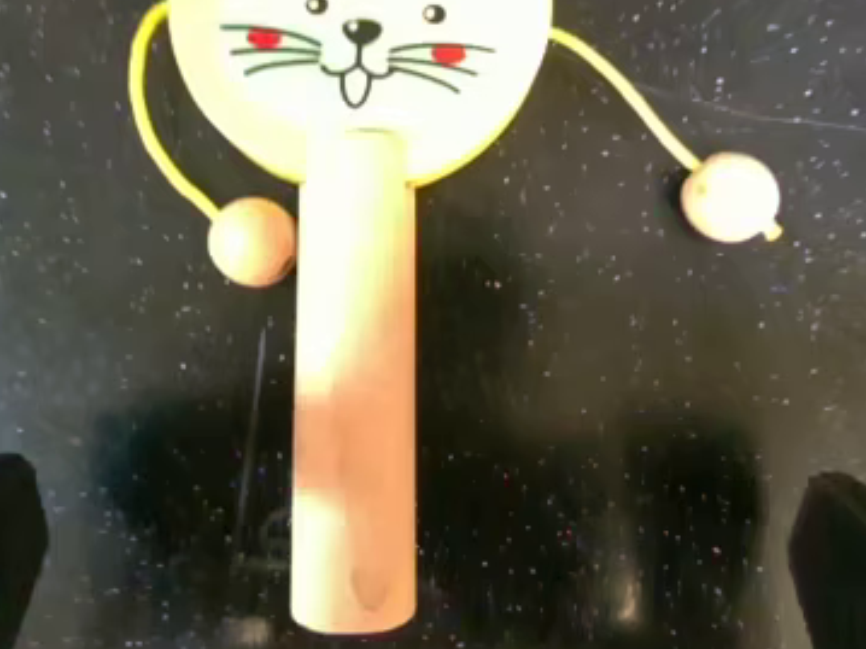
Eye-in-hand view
in the picture, is the wooden rattle drum down or up relative to the straight handle?
A: down B: up
B
Say the robot moves its gripper 2 in forward in the direction it's pointing. Would the fingertips end up short of where they'd be level with the wooden rattle drum?
A: Yes B: No
B
